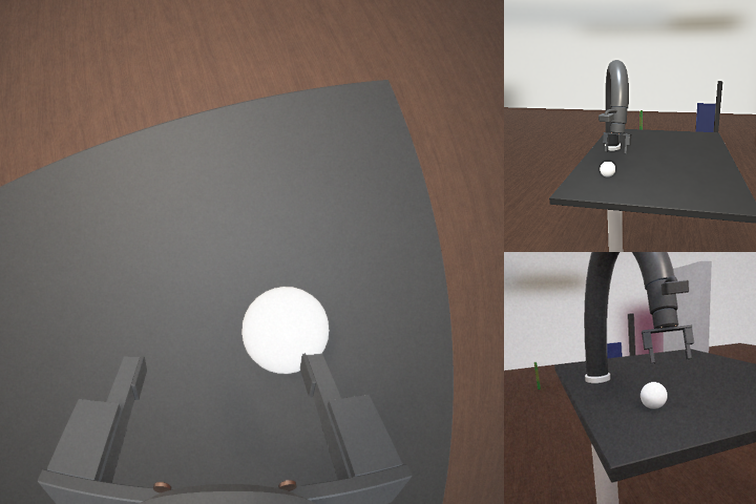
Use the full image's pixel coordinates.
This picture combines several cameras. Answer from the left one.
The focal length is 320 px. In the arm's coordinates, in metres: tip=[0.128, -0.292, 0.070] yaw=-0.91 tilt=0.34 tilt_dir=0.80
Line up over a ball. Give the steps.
Ball: at (284, 328)
Spot straight below the gripper: (229, 315)
Error right in the image ~ 0.039 m
Error up in the image ~ 0.004 m
Image right, in the arm's axes = (cos(yaw), sin(yaw)) = (cos(-0.91), sin(-0.91)) = (0.614, -0.790)
Image up, in the arm's axes = (-sin(yaw), cos(yaw)) = (0.790, 0.614)
Move = error right * image right + error up * image up = 0.039 * (0.614, -0.790) + 0.004 * (0.790, 0.614) = (0.027, -0.028) m
Goal = tip + move = (0.128, -0.292) + (0.027, -0.028) = (0.155, -0.320) m
Distance to move = sqrt(0.027**2 + (-0.028)**2) = 0.039 m
Already lined up (within 0.02 m)? 0.039 >= 0.02, so no
